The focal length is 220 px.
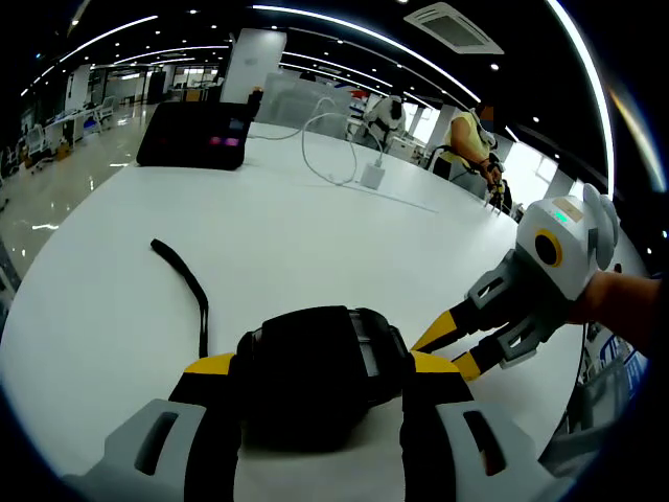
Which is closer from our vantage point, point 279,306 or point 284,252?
point 279,306

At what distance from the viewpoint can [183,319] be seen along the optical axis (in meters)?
0.147

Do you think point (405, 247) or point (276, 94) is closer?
point (405, 247)

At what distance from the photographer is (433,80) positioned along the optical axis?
12.205 ft

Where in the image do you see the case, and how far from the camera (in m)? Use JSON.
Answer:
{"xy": [319, 370], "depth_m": 0.076}

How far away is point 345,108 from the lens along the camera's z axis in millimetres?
998

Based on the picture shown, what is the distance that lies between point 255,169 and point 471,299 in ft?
1.386

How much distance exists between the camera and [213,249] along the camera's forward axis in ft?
0.714

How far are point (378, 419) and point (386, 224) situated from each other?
31.7 cm

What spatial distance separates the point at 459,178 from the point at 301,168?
1289 millimetres

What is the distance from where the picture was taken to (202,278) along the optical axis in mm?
185

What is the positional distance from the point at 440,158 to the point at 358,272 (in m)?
1.469

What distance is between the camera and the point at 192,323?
0.147m

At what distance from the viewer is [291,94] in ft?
2.926

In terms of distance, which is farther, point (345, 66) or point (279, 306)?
point (345, 66)

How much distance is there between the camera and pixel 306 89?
903 millimetres

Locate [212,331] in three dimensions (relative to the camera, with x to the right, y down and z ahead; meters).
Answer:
(-0.093, 0.061, 0.152)

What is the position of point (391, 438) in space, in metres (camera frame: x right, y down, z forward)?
(0.047, 0.141, 0.120)
